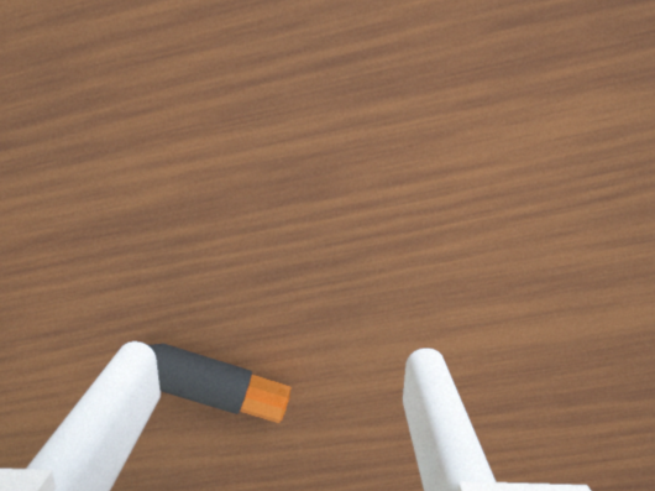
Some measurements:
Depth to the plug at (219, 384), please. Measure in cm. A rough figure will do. Around 16 cm.
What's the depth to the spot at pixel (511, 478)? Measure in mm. It's 186 mm away.
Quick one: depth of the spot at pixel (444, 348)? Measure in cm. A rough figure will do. Roughly 17 cm.
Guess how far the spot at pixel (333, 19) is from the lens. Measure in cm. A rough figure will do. Roughly 13 cm.
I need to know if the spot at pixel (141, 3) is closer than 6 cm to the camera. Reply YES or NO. NO
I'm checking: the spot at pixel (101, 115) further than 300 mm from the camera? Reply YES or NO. NO
